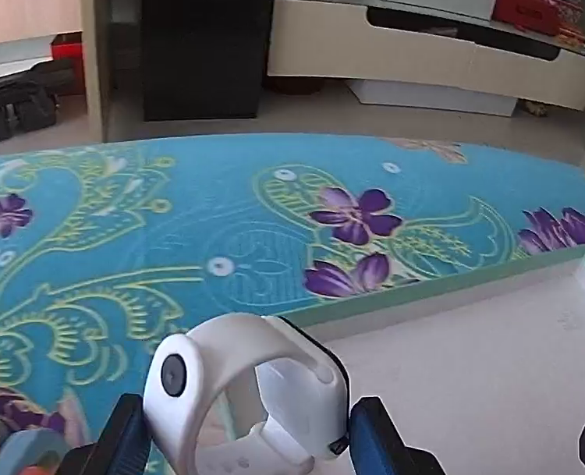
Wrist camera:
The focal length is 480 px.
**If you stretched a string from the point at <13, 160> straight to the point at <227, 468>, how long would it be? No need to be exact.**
33 centimetres

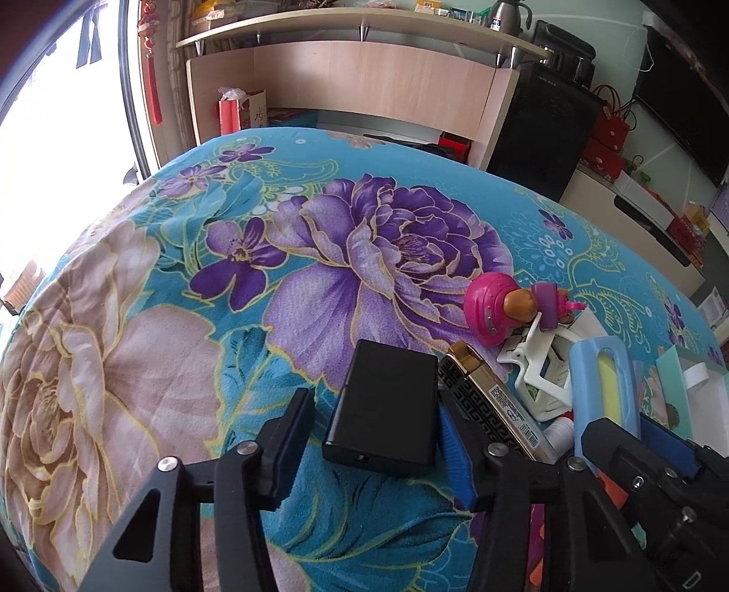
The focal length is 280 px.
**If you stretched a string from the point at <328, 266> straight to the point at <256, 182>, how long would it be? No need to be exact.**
14 centimetres

